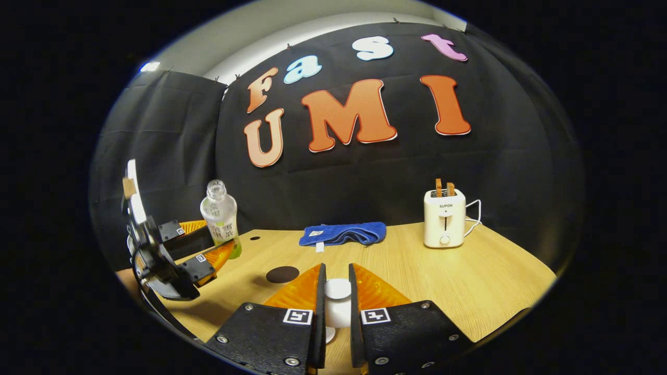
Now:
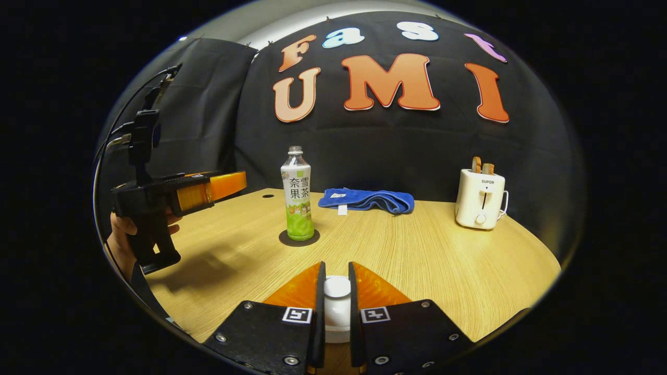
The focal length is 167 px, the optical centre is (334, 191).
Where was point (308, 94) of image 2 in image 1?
[275, 137]
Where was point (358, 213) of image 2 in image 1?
[334, 248]
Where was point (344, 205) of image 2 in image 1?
[321, 242]
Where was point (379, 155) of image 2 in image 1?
[347, 191]
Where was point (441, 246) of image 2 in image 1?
[405, 272]
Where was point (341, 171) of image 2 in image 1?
[316, 209]
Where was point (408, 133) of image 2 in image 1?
[370, 166]
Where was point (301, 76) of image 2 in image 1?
[267, 118]
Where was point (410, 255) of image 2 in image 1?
hidden
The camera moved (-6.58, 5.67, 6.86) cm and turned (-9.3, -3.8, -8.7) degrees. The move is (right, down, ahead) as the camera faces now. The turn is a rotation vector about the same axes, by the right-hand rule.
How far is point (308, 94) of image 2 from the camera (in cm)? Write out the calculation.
Match in image 1: (275, 137)
Lens distortion: too large to triangulate
Estimated depth ≈ 67.8 cm
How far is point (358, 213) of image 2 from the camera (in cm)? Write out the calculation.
Match in image 1: (334, 248)
Lens distortion: too large to triangulate
Estimated depth ≈ 53.2 cm
